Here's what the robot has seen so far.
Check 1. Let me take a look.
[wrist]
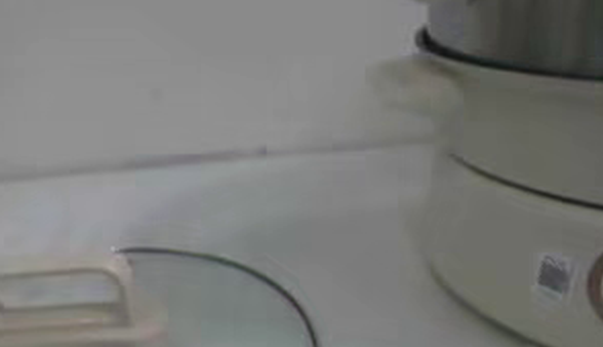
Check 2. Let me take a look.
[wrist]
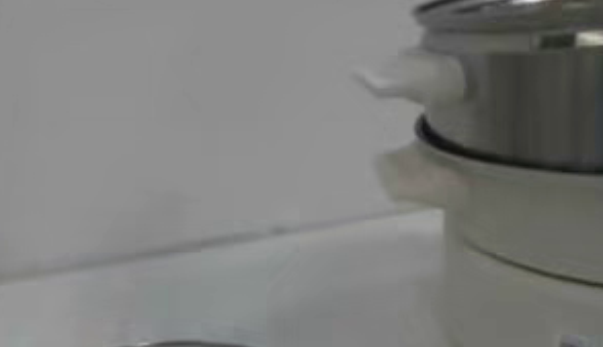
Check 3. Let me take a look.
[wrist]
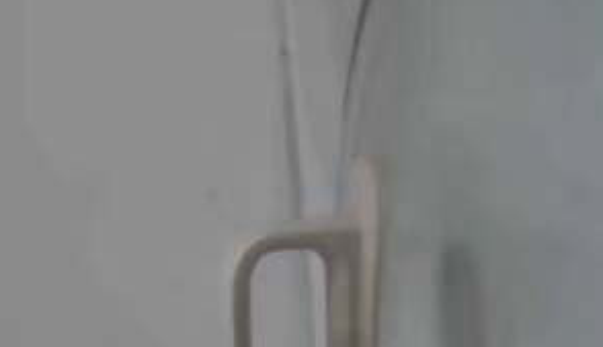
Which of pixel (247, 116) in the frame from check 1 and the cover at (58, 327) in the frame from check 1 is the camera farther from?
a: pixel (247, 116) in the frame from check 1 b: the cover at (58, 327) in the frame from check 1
a
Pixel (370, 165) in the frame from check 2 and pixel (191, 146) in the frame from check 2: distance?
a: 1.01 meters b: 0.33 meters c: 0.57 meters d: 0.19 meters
d
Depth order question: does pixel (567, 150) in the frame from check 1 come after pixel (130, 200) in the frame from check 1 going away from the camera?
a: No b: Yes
a
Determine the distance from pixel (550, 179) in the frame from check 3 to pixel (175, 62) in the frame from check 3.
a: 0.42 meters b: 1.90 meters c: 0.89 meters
a
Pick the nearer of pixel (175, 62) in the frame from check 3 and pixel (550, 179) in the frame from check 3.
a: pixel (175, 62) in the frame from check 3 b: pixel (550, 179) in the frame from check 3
b
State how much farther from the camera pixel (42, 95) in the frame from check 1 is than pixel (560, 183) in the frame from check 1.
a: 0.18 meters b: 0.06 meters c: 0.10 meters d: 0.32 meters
d
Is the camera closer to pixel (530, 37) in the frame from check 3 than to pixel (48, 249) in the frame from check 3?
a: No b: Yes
b
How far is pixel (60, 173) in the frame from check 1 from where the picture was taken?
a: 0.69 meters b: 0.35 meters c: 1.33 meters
a
